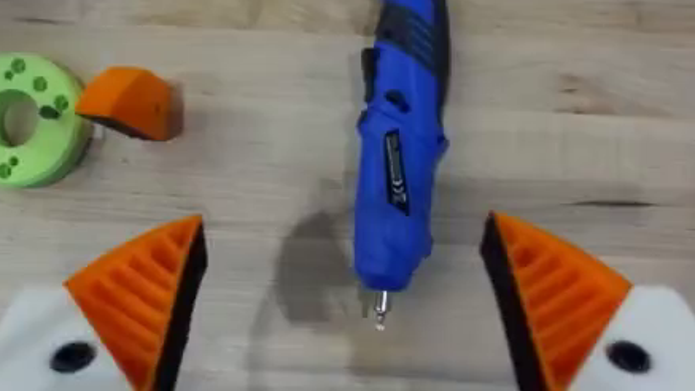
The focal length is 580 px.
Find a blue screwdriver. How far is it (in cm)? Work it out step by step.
Pixel: (399, 131)
Edges: (359, 142), (446, 146)
Size in the image = √((446 - 359)² + (146 - 142)²) = 87 px
True size ≈ 5.4 cm
Depth = focal length × true size / size in the image = 580 × 5.4 / 87 = 36.0 cm
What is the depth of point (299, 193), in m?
0.39
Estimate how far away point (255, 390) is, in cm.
38.4
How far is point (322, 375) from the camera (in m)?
0.38
